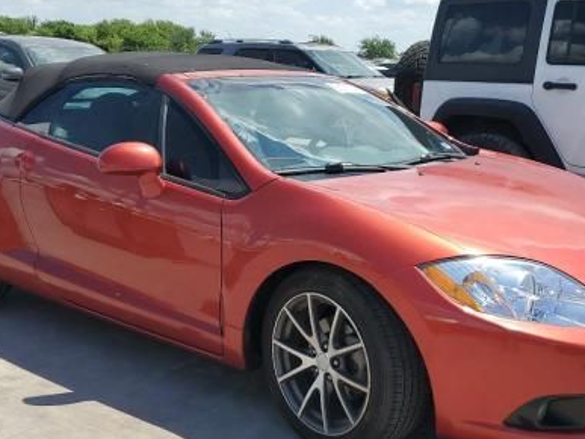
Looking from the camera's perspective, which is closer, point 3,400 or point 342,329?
point 342,329

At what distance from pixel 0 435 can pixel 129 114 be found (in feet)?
4.90

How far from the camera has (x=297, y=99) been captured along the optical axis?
12.5ft

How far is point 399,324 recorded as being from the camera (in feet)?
8.86

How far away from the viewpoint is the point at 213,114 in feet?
11.2

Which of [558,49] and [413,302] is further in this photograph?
[558,49]

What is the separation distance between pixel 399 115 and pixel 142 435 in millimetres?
2123

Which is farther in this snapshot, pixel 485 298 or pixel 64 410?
pixel 64 410

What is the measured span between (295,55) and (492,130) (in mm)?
5312

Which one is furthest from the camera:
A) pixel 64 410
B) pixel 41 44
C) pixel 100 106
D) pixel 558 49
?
pixel 41 44

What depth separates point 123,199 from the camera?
354 cm

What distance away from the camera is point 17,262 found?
13.7 ft

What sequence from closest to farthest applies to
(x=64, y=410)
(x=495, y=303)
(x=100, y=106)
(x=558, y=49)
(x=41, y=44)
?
(x=495, y=303), (x=64, y=410), (x=100, y=106), (x=558, y=49), (x=41, y=44)

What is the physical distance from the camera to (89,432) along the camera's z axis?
3.15 meters

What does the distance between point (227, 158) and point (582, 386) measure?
161 cm

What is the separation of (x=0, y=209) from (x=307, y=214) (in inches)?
77.6

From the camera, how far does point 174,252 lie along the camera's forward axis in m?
3.35

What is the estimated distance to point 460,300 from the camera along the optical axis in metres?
2.58

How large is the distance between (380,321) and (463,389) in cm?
35

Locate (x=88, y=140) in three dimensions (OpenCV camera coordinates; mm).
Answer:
(-949, -367, 3860)

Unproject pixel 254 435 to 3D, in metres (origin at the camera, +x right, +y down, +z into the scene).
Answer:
(-0.15, 0.84, 3.14)

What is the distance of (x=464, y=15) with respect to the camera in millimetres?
6742

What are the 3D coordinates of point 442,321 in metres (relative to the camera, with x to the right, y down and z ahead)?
(0.48, 0.33, 2.57)
